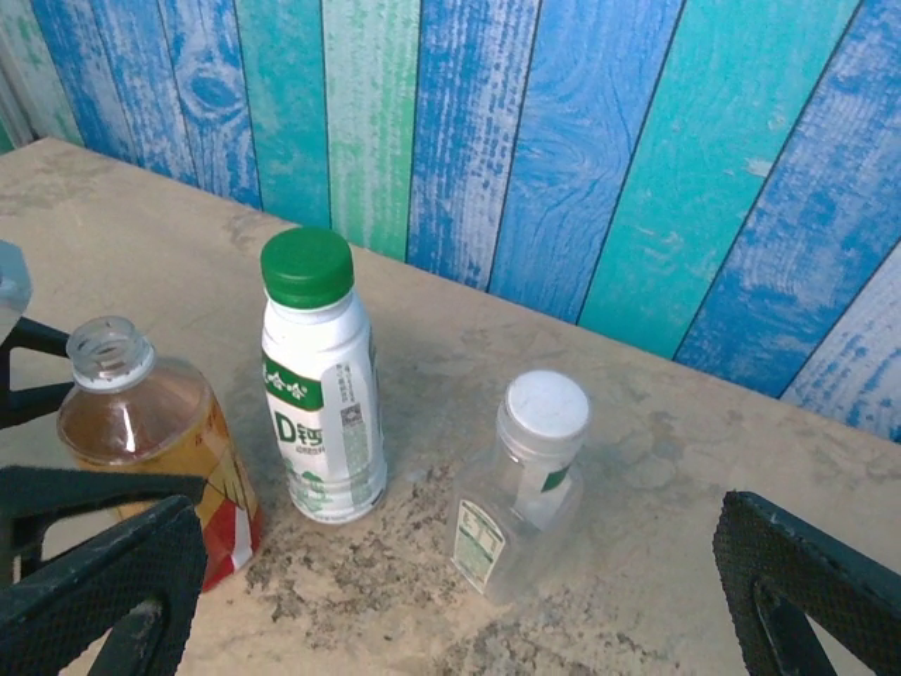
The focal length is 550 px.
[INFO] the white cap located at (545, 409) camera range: 24.0 centimetres
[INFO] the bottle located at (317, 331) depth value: 25.1 centimetres
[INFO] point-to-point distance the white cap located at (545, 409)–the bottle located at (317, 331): 10.8 centimetres
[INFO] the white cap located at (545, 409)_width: 3.8 centimetres
